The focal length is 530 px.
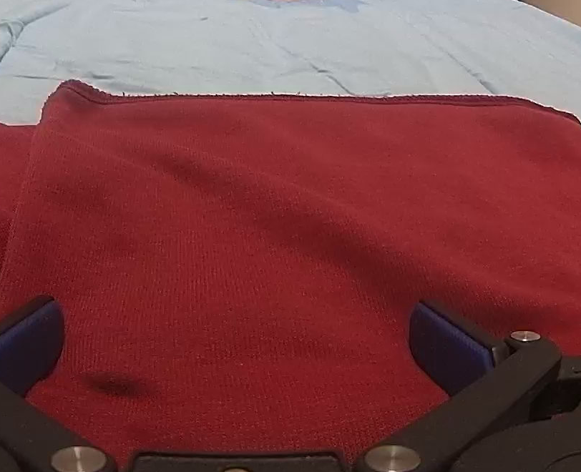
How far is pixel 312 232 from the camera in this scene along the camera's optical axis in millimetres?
199

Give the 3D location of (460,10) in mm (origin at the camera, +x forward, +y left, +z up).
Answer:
(845, -305, 384)

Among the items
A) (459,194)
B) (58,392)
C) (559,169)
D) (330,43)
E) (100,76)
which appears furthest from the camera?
(330,43)

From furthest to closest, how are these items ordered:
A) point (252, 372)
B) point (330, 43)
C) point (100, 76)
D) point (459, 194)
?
point (330, 43)
point (100, 76)
point (459, 194)
point (252, 372)

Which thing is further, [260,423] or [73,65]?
[73,65]

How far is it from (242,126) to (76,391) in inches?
7.18

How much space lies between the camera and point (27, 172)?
186 millimetres

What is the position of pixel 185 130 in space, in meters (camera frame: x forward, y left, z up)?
(0.263, 0.052, 0.053)

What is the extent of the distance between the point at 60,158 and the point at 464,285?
16.4cm

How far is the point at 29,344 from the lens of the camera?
0.339 ft

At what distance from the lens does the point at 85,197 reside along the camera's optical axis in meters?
0.186

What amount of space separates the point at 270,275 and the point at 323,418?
2.30 inches

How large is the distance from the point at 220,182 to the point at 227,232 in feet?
0.112

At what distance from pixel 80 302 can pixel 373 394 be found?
0.084 meters

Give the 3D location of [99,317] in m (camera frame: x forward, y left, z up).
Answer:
(0.140, 0.052, -0.023)

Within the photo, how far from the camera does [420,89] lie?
1.425ft

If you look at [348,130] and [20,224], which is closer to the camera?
[20,224]

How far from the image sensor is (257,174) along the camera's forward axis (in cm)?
22.9

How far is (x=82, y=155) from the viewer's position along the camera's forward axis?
214 mm

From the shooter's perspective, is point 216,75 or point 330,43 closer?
point 216,75

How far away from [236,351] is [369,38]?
1.664 ft

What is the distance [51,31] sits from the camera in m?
0.433

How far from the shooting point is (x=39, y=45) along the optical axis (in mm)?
390
